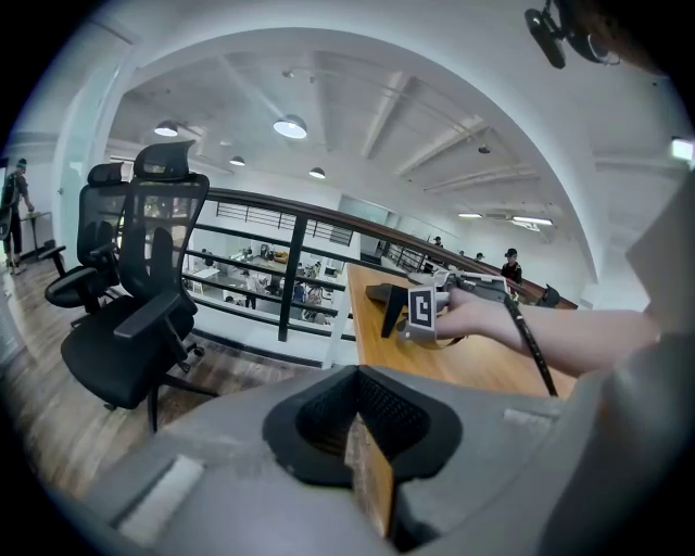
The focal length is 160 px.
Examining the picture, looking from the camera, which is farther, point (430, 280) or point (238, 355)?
point (238, 355)

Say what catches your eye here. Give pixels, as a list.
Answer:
- telephone (387, 297)

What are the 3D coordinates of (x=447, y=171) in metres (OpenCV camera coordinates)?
(2.962, -3.346, 3.958)

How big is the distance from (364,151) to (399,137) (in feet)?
5.11

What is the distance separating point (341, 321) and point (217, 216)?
7.72m

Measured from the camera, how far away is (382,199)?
19.430 ft

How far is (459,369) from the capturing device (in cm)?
28.0

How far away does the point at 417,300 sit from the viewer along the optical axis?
0.20 metres

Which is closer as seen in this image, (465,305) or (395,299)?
(465,305)

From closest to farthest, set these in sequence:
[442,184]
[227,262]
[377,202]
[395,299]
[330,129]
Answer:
[395,299], [227,262], [330,129], [442,184], [377,202]

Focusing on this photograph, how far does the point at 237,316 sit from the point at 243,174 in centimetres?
672.2

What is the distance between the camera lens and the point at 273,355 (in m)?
0.99

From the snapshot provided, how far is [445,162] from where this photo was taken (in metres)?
3.59

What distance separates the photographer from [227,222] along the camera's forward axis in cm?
555.1

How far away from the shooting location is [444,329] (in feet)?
0.60

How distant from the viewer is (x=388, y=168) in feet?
17.74

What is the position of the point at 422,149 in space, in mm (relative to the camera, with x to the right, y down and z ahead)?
(2024, -3670, 3584)

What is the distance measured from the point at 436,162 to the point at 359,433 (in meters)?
5.88
